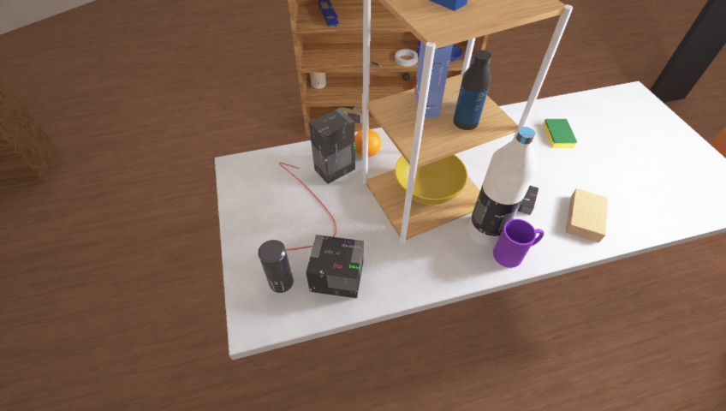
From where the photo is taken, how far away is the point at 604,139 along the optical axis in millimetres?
1200

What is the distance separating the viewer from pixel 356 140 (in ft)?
3.645

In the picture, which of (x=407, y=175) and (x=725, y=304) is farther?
(x=725, y=304)

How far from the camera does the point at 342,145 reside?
102.3 centimetres

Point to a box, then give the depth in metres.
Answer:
[336,266], 0.844 metres

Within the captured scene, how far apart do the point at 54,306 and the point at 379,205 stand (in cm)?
144.9

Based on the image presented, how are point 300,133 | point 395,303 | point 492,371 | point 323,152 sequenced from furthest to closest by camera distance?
point 300,133
point 492,371
point 323,152
point 395,303

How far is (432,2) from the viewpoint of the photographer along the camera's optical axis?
2.172 feet

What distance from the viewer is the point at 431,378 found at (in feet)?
4.878

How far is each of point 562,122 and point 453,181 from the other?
0.417 metres

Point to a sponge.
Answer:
(559, 134)

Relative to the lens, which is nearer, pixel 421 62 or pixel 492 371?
pixel 421 62

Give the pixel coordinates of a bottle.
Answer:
(503, 187)

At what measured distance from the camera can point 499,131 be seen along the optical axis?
0.841 metres

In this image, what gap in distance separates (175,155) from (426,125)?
171.8cm

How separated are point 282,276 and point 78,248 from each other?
1442 mm

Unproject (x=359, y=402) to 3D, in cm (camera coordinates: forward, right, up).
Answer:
(143.9, -1.3, -67.5)

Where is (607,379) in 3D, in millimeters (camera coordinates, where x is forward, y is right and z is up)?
(1488, 868, -619)

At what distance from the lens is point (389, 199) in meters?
1.047

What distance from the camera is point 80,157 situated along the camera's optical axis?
2.155 m
